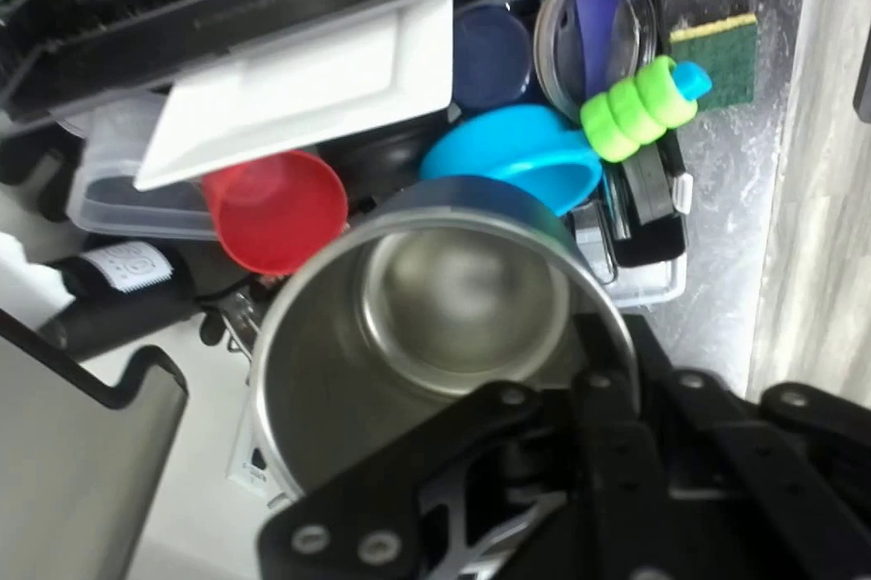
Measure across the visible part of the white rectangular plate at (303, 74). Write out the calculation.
Physical size ≈ 18.5 cm
Edge pixels: (145, 151), (452, 43)
Size in pixels = √((452 - 145)² + (151 - 43)²) = 325 px
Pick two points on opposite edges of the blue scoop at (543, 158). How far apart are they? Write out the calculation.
Physical size ≈ 10.0 cm
Edge pixels: (448, 132), (602, 175)
Size in pixels = √((602 - 448)² + (175 - 132)²) = 160 px
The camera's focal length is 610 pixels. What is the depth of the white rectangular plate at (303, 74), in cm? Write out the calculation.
Distance from the camera = focal length × physical size / size in pixels = 610 × 18.5 / 325 = 34.7 cm
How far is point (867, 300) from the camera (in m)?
2.300
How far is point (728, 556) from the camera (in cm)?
8.4
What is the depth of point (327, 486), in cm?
9.4
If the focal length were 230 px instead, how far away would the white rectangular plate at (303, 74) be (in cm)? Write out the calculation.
Distance from the camera = focal length × physical size / size in pixels = 230 × 18.5 / 325 = 13.1 cm
